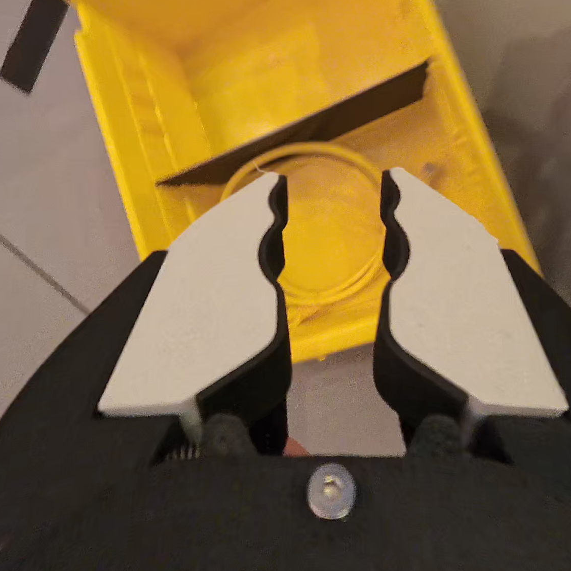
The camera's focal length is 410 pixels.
Find the depth of the black divider at pixel column 345, row 116. -> about 0.258 metres
Less than 0.5 metres from the camera: is that where pixel column 510, row 62 is? -> yes
Distance of pixel column 170, row 432 from the lens? -> about 0.068 metres
Give the depth of pixel column 192, row 365 relative to the camera. -> about 0.074 metres
Seen from the camera, which is farther off, pixel column 172, row 277 or pixel column 339, row 25? -> pixel column 339, row 25
What's the depth to pixel column 172, row 384? -> about 0.072 metres
Let me check the distance from pixel column 172, row 277 to the black divider at pixel column 345, row 116. -> about 0.213 metres
